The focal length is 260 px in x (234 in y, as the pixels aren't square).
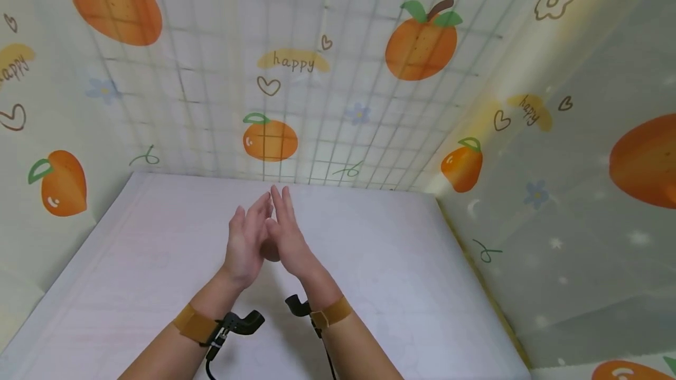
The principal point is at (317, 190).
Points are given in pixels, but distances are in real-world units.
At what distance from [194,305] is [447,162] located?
31.40 inches

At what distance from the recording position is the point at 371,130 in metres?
0.735

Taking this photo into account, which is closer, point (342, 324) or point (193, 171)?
point (342, 324)

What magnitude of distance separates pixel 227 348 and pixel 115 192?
590mm

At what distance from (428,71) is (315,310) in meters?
0.612

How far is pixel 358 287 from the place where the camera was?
65.7cm

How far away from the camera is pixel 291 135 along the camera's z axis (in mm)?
754

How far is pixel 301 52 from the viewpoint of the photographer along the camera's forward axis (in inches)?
22.56

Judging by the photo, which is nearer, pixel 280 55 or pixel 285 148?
pixel 280 55

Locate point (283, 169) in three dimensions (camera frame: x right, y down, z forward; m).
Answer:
(-0.113, -0.077, 0.860)

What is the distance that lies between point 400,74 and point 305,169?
408mm

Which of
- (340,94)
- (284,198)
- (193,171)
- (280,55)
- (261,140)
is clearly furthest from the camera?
(193,171)

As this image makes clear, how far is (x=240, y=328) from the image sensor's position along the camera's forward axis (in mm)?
396

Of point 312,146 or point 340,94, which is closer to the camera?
point 340,94

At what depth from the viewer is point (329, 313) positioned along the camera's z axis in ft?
1.376

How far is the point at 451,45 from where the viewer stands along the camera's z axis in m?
0.565

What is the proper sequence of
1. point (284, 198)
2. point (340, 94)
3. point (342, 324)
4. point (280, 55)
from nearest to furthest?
point (342, 324) → point (284, 198) → point (280, 55) → point (340, 94)

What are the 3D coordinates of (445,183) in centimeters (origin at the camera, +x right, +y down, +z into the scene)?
(42.2, -2.8, 86.9)

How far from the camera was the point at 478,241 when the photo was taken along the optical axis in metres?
0.727

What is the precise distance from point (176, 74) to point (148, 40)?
81 millimetres

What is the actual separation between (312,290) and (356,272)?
1.017 ft

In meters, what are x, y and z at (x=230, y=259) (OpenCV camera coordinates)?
(-0.131, 0.114, 0.391)

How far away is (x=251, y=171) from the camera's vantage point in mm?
863
